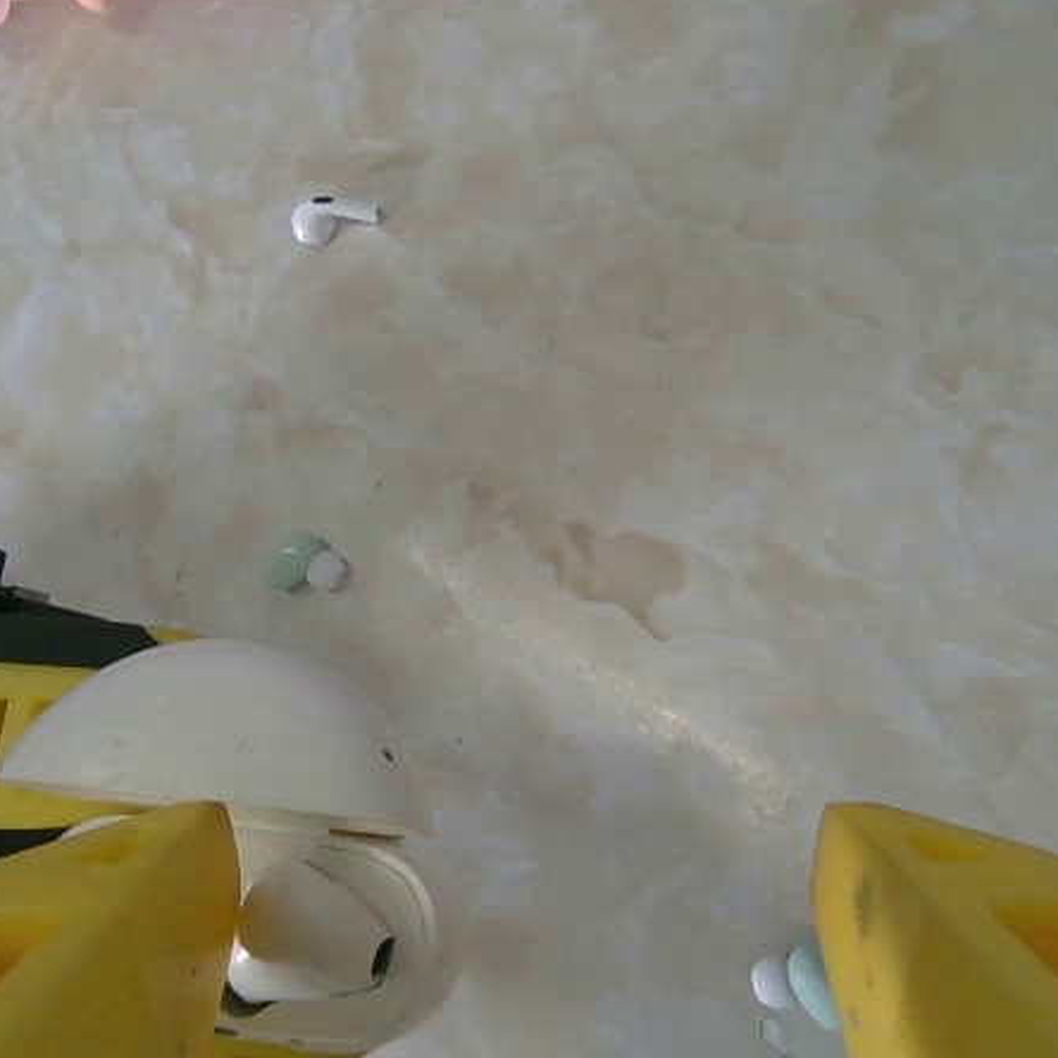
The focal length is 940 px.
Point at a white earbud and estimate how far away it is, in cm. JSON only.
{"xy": [315, 218], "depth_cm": 34.1}
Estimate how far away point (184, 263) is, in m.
0.367
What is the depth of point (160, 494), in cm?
34.0
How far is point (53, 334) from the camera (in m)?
0.377
